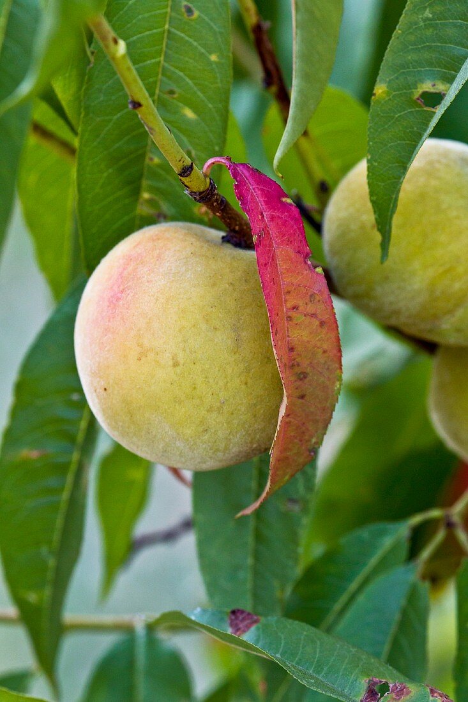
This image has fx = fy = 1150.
**I need the width of the green peach located at (180, 349).**
6.1 centimeters

